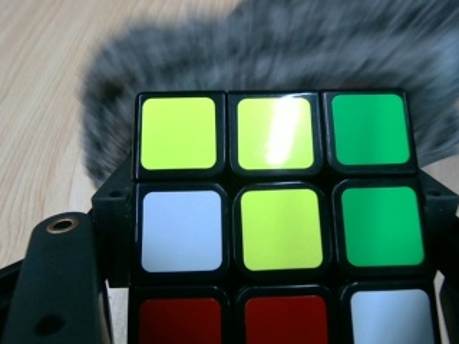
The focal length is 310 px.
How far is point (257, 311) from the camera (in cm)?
7.0
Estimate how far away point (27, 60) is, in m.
0.254
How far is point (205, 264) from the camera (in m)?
0.072
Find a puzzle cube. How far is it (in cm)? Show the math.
Pixel: (278, 215)
Endpoints: (135, 216), (420, 216)
Apparent span = 420 - 135 = 285 px
Real span ~ 6.8 cm
Depth = focal length * real span / apparent span = 310 * 6.8 / 285 = 7.4 cm
